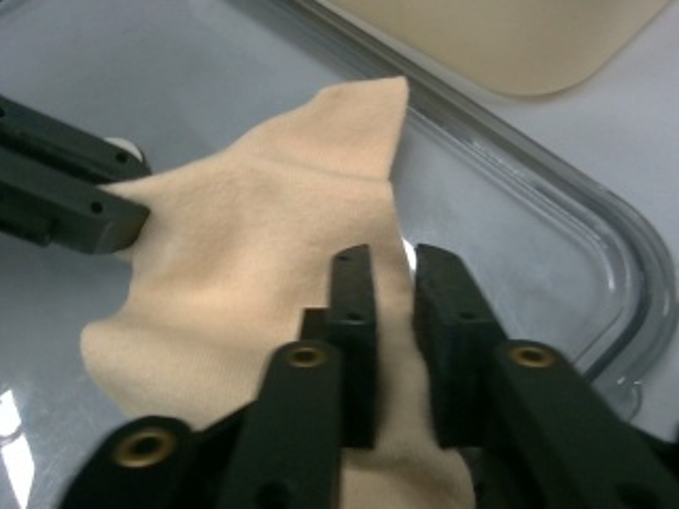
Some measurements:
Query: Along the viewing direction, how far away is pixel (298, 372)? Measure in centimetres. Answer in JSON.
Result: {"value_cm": 6.2}
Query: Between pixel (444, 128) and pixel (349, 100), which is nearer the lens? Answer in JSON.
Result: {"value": "pixel (349, 100)"}
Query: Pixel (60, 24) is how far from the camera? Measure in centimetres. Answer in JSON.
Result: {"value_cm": 21.2}
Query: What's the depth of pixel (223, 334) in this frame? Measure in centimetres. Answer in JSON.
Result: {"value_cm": 9.7}
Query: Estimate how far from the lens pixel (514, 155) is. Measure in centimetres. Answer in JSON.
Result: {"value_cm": 12.8}
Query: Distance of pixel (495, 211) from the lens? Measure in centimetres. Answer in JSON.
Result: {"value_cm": 12.4}
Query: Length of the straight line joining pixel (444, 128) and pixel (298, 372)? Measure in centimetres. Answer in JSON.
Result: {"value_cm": 10.1}
